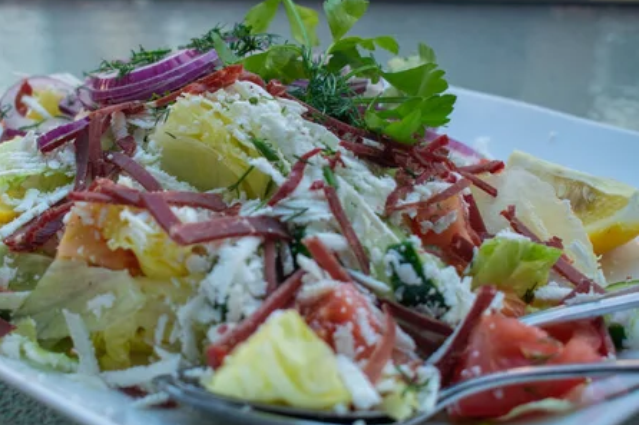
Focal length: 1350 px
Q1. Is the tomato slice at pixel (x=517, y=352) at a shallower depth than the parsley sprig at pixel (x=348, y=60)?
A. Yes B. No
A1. A

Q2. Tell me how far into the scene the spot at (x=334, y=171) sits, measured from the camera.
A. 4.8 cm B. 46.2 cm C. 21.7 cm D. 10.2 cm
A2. B

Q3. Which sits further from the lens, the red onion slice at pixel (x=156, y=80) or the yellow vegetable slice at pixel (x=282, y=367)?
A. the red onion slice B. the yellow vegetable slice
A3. A

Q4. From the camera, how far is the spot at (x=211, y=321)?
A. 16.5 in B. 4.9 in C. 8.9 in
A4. A

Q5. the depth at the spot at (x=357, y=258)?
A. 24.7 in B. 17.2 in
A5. B

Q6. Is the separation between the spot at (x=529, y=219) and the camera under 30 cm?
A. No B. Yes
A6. A

